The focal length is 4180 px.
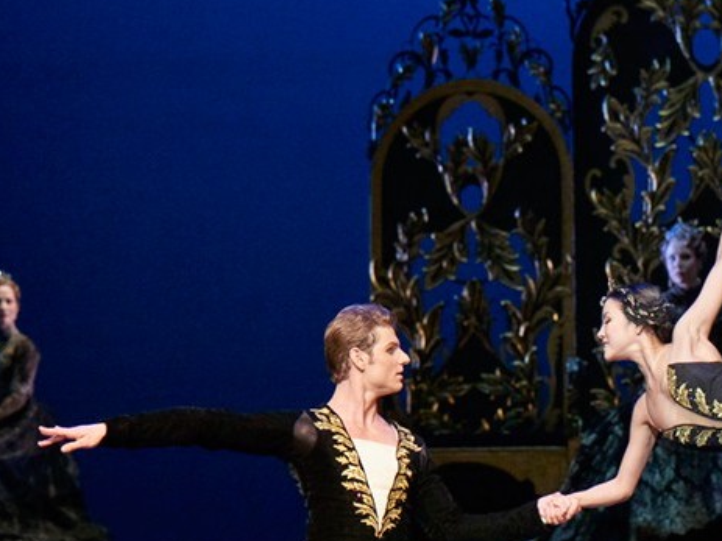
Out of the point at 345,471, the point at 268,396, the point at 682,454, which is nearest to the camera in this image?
the point at 345,471

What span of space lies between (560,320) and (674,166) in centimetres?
116

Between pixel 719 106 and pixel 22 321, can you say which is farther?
pixel 22 321

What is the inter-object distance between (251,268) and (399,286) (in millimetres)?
3761

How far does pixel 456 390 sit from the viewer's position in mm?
15099

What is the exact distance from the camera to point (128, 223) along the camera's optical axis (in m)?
18.9

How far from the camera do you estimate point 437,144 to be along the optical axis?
15.0 m

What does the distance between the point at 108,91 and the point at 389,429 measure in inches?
410

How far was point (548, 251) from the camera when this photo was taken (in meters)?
15.1

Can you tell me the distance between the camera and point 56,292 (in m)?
18.9

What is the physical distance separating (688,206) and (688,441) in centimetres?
596

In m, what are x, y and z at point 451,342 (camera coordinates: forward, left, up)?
(19.32, -0.42, -0.33)

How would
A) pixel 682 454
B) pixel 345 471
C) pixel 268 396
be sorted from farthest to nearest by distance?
1. pixel 268 396
2. pixel 682 454
3. pixel 345 471

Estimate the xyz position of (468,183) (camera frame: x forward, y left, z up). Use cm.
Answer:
(1509, -39, 32)

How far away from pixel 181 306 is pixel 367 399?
10332mm

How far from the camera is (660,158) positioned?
15057 mm

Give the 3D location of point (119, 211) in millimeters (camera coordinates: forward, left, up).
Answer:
(18925, 1092, 268)

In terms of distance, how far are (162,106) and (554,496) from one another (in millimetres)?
10624

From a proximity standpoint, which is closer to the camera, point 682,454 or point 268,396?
point 682,454

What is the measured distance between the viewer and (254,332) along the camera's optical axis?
1870cm

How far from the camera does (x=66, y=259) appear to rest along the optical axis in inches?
745

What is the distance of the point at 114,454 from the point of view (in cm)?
1878

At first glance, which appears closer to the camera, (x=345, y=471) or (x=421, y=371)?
(x=345, y=471)
